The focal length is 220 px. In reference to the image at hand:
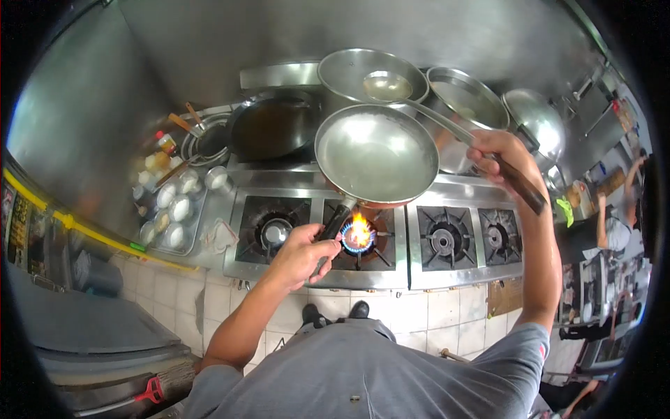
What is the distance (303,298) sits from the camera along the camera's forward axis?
4.631 ft

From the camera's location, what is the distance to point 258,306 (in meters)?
0.288

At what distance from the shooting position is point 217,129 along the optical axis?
37.73 inches

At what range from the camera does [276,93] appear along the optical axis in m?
0.835

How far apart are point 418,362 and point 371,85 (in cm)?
60.6

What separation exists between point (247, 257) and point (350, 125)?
642 mm

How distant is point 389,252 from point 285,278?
0.635 meters

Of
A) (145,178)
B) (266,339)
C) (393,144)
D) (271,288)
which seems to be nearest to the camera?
(271,288)

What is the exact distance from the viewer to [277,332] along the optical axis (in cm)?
130.9

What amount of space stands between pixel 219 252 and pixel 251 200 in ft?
0.921

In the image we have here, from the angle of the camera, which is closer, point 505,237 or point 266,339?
point 505,237

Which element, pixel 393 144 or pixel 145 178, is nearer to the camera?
pixel 393 144

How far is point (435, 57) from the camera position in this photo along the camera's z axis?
719mm

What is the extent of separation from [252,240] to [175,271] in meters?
1.288

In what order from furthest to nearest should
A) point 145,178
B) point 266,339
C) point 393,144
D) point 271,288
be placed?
point 266,339
point 145,178
point 393,144
point 271,288

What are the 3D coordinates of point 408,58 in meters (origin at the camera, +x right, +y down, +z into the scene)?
(0.336, -0.645, 0.715)

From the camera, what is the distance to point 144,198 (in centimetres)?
71.8

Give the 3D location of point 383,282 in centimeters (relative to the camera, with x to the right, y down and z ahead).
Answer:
(21.6, 30.4, 82.8)

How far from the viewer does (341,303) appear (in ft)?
4.615

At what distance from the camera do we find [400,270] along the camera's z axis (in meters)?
0.816

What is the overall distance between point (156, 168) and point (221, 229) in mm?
458

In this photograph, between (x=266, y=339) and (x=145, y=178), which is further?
(x=266, y=339)

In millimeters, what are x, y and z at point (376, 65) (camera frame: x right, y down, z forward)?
(152, -475, 590)
